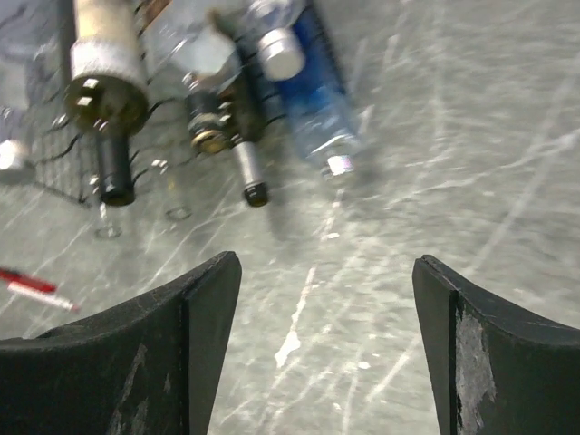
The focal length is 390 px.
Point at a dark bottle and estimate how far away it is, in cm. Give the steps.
Position in the image: (114, 163)
Opposite edges: (98, 171), (130, 169)
Apparent span = √((130 - 98)² + (171 - 169)²) = 32 px
Physical span ≈ 2.7 cm
Distance = focal length · physical span / apparent span = 390 · 2.7 / 32 = 32.9 cm
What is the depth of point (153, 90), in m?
0.38
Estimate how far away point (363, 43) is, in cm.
53.8
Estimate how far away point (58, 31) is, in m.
0.44
